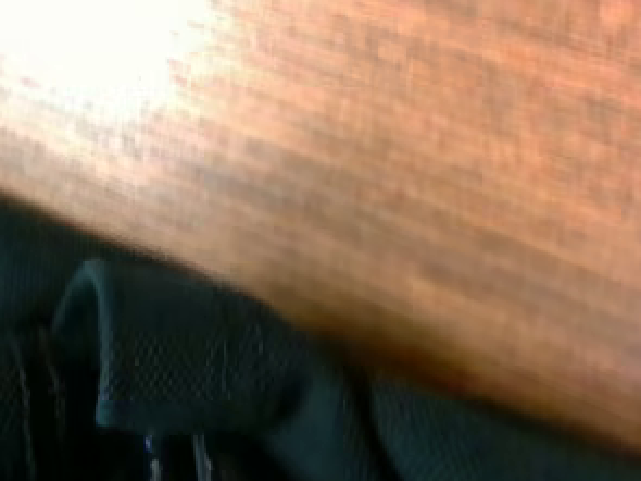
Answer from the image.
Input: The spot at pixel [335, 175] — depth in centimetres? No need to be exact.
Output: Depth: 11 centimetres.
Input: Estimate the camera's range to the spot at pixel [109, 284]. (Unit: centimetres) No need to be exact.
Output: Roughly 9 centimetres from the viewpoint.
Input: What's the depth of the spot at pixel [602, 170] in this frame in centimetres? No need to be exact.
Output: Maybe 10 centimetres.
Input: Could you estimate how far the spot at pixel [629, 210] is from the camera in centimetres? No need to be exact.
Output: Roughly 10 centimetres from the viewpoint.
